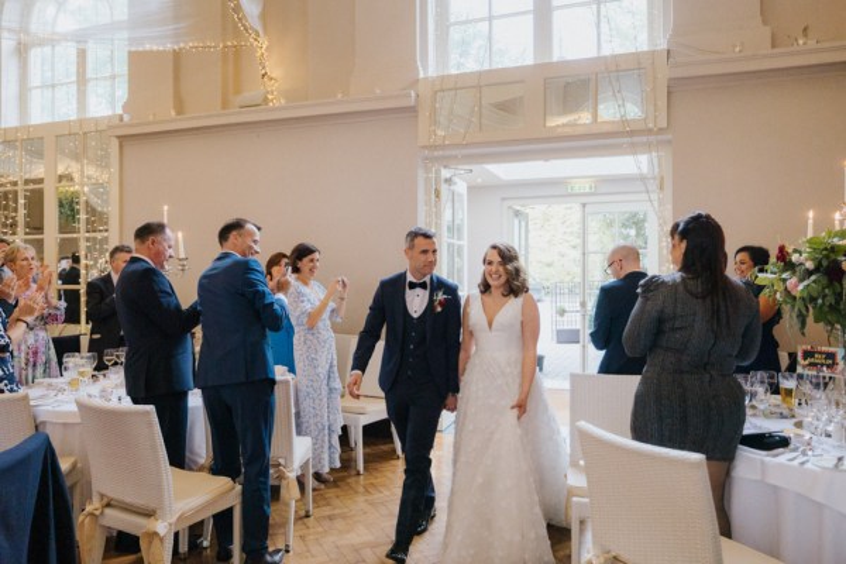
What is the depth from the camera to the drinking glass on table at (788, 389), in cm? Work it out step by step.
Opposite edges: (788, 372), (786, 407)
Physical span across the view ≈ 16.9 cm
Span in the image = √((788 − 786)² + (407 − 372)²) = 35 px
Focal length ≈ 640 px
Distance from the camera = focal length × physical span ÷ span in the image = 640 × 16.9 ÷ 35 = 309.0 cm
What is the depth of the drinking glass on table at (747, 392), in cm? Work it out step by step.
Opposite edges: (741, 373), (752, 407)
Physical span across the view ≈ 17.0 cm
Span in the image = √((752 − 741)² + (407 − 373)²) = 36 px
Distance from the camera = focal length × physical span ÷ span in the image = 640 × 17.0 ÷ 36 = 302.2 cm
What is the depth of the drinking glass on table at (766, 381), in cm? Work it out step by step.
Opposite edges: (750, 381), (778, 381)
Physical span across the view ≈ 13.1 cm
Span in the image = 778 − 750 = 28 px
Distance from the camera = focal length × physical span ÷ span in the image = 640 × 13.1 ÷ 28 = 299.4 cm
